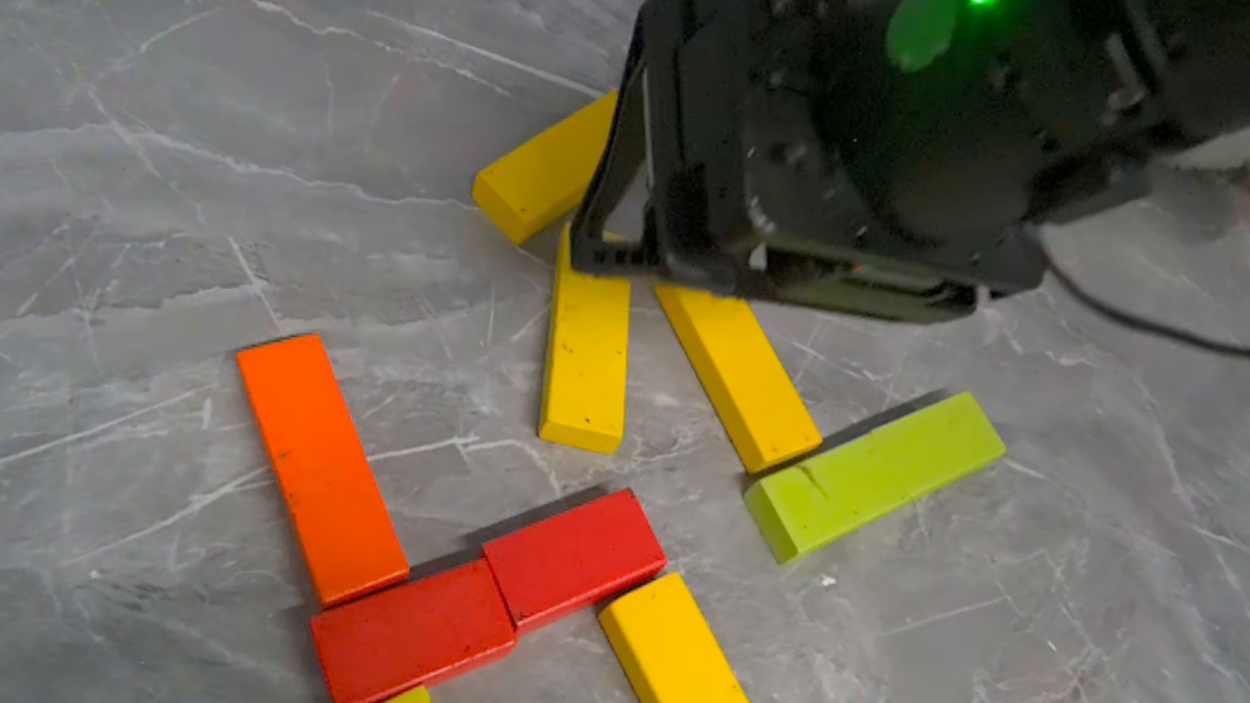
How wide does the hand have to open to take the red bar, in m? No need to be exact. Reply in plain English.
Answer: About 0.03 m across.
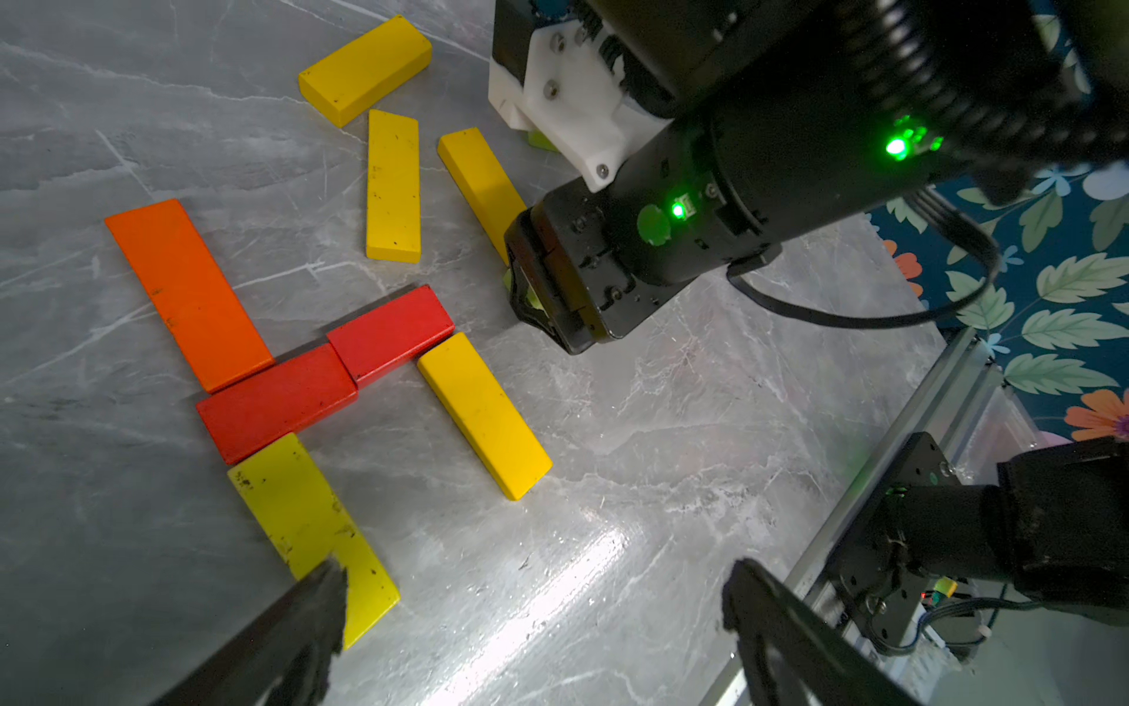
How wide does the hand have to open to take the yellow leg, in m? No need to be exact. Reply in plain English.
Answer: About 0.03 m across.
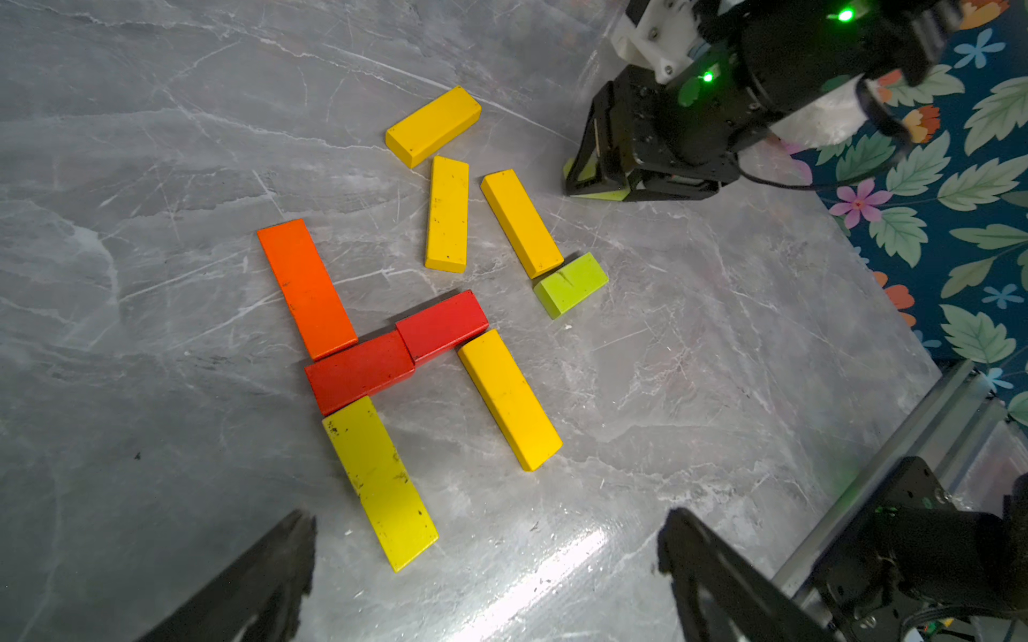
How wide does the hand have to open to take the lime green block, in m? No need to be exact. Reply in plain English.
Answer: About 0.03 m across.
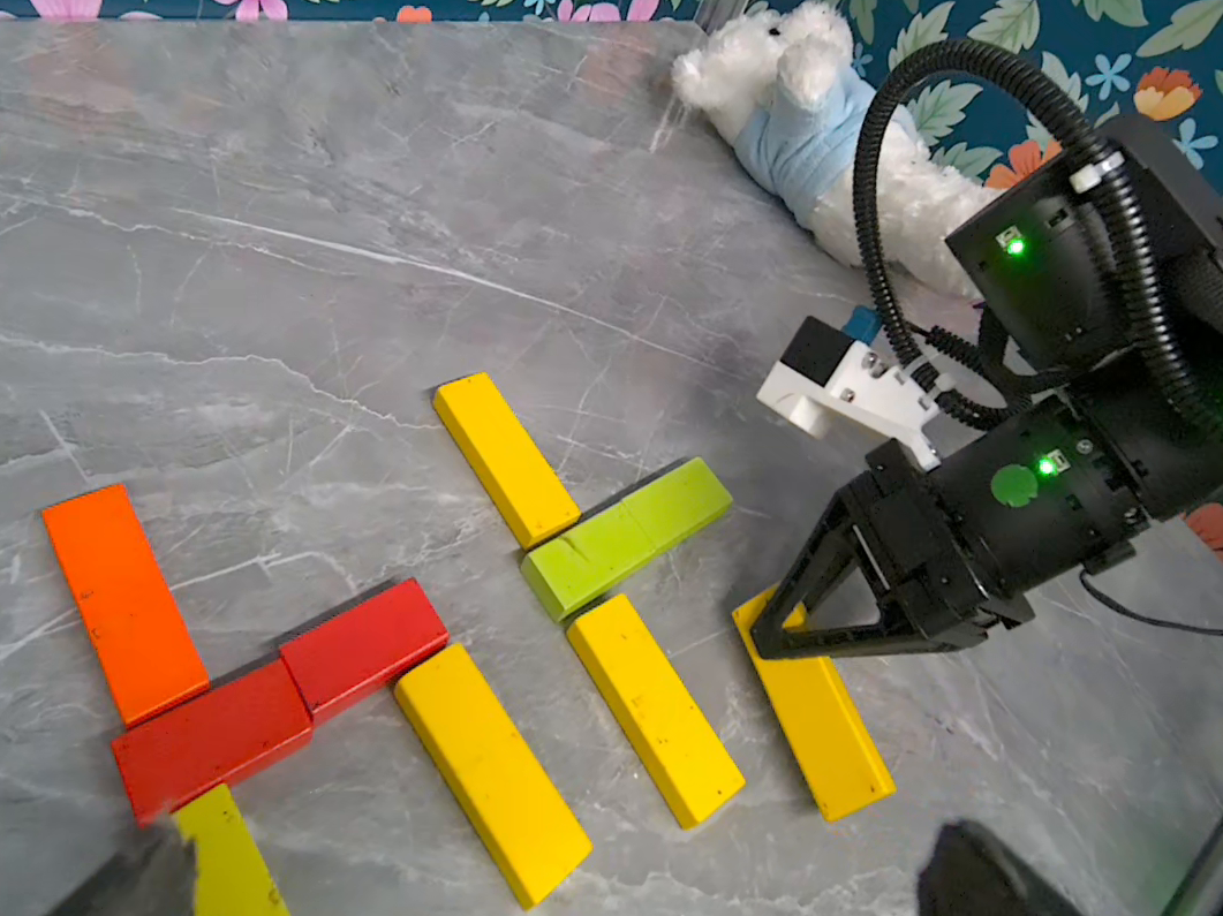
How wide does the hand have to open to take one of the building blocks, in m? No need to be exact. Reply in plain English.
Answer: About 0.03 m across.
